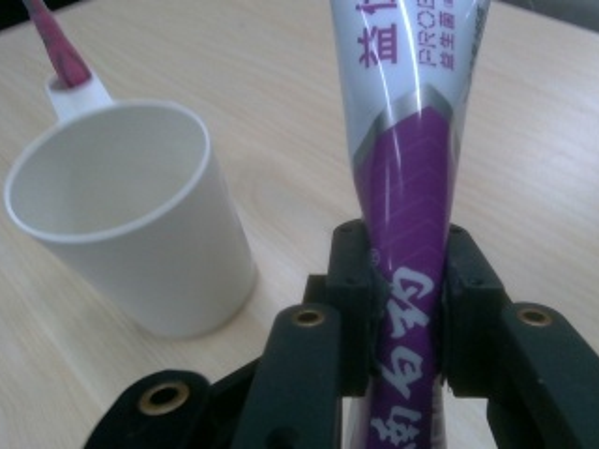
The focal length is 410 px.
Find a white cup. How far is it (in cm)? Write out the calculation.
Location: (118, 195)
Endpoints: (54, 127), (250, 287)
Span in pixels = sqrt((250 - 54)^2 + (287 - 127)^2) = 253 px
True span ≈ 11.2 cm
Distance = focal length * true span / span in pixels = 410 * 11.2 / 253 = 18.2 cm
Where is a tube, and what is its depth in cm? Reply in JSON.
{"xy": [407, 40], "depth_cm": 7.9}
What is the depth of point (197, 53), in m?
0.385
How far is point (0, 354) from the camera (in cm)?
21.2
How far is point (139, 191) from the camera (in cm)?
20.4
